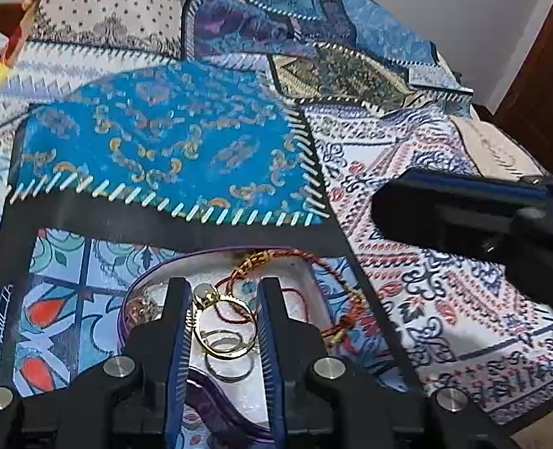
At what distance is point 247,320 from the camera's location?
18.4cm

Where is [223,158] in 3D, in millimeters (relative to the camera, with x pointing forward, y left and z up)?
(285, 38, 48)

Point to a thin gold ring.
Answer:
(223, 332)

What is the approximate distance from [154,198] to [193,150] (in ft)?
0.199

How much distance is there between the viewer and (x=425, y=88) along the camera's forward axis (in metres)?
0.638

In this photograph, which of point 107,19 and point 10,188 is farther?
point 107,19

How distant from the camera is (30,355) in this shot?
6.08 inches

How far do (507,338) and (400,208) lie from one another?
0.147m

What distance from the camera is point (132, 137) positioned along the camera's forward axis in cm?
26.0

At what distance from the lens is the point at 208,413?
0.154 m

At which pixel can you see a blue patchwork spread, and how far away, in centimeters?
(173, 148), 27.9 centimeters

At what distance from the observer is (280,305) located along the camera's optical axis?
107 millimetres

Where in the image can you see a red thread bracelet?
(291, 286)

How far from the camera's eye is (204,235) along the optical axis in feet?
0.794

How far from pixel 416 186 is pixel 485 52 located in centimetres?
224.4

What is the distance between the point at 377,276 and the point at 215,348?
0.364ft

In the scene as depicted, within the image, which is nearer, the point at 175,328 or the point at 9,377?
the point at 175,328

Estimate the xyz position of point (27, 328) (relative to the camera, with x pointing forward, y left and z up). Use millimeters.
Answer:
(160, 115, -52)

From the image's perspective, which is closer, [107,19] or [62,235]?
[62,235]

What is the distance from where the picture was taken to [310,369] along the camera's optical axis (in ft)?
0.268
